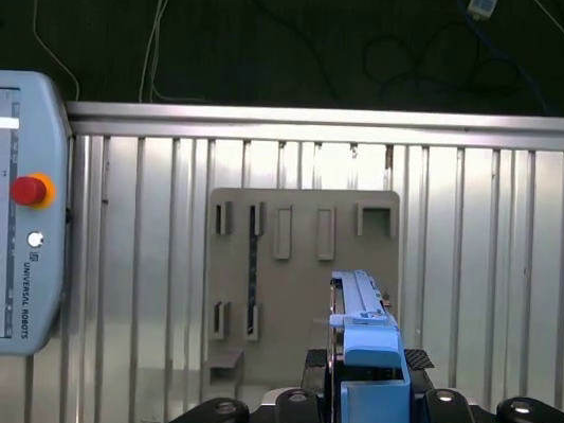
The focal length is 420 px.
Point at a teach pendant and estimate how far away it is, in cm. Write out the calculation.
Location: (33, 212)
Endpoints: (34, 72), (34, 353)
Size in the image = 353 - 72 = 281 px
Physical size: about 29.3 cm
Depth = focal length * physical size / size in the image = 420 * 29.3 / 281 = 43.8 cm
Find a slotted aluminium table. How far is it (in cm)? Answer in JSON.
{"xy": [529, 264], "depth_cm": 46.8}
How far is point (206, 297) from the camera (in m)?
0.47
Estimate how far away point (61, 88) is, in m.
1.32
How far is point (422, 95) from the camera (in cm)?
130.5
